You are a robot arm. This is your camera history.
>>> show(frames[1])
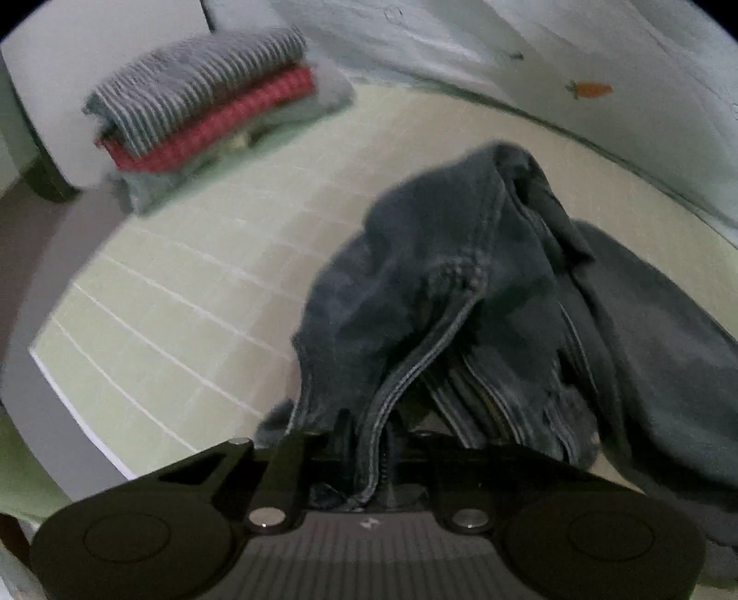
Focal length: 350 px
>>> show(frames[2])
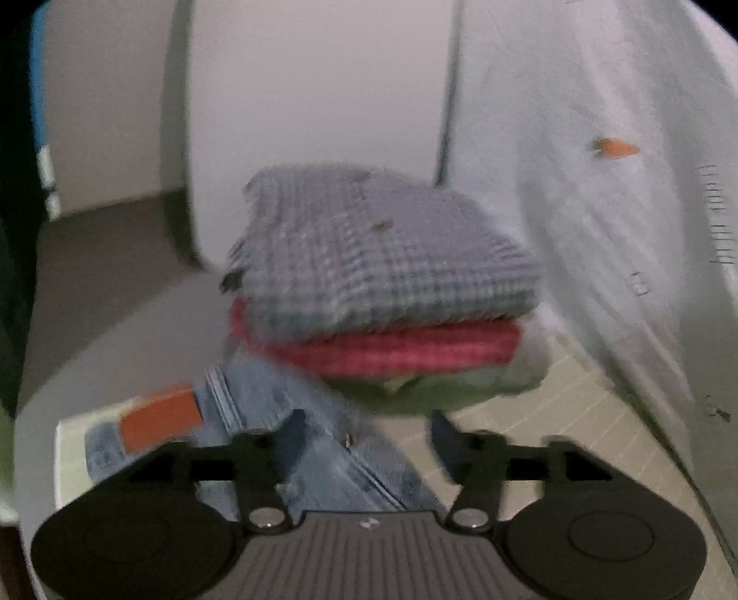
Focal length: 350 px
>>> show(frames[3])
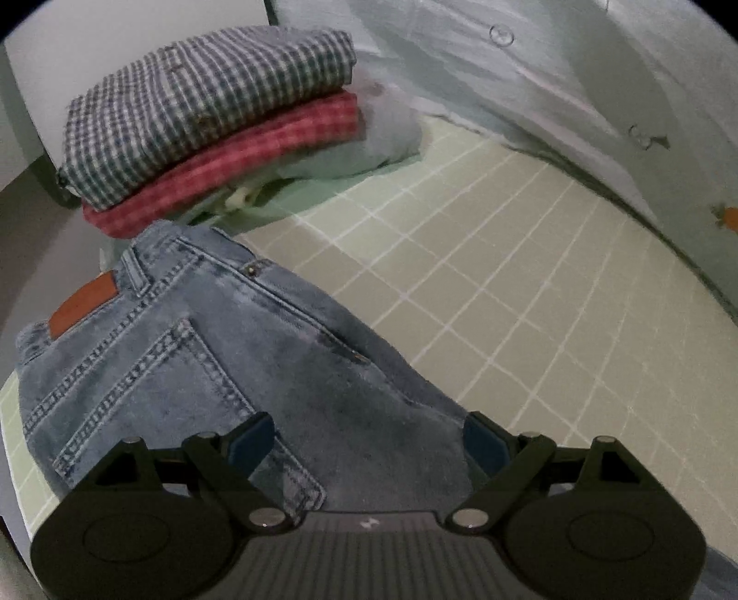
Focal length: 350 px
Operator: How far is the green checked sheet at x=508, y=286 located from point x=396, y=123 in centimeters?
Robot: Close to 19 centimeters.
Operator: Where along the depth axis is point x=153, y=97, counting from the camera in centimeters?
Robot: Close to 18 centimeters.
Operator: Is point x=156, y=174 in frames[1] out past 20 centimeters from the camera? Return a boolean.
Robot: True
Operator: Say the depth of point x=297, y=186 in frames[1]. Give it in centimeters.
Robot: I'd estimate 33 centimeters.
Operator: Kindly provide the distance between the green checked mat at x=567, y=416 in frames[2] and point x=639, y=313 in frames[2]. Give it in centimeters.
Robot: They're about 17 centimeters apart.
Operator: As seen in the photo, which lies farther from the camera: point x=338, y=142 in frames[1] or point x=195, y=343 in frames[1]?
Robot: Point x=338, y=142 in frames[1] is deeper.
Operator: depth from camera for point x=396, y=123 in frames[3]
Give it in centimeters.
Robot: It's roughly 29 centimeters from the lens.
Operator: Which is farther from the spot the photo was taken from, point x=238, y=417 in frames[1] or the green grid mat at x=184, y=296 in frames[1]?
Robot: I think the green grid mat at x=184, y=296 in frames[1].
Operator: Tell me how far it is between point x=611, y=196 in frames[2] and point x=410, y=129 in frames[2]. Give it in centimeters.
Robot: My estimate is 31 centimeters.
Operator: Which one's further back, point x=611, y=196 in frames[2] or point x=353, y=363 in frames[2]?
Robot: Point x=611, y=196 in frames[2], it's more distant.
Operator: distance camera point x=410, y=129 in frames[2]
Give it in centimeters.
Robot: Looks like 46 centimeters.
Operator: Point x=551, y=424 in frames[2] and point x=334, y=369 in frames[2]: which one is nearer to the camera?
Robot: Point x=334, y=369 in frames[2], it seems.
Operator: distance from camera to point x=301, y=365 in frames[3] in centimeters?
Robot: About 18 centimeters.
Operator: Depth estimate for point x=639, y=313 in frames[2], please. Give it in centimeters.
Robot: Somewhere near 34 centimeters.
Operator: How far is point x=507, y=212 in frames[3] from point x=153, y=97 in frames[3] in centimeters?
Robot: About 33 centimeters, straight-line.
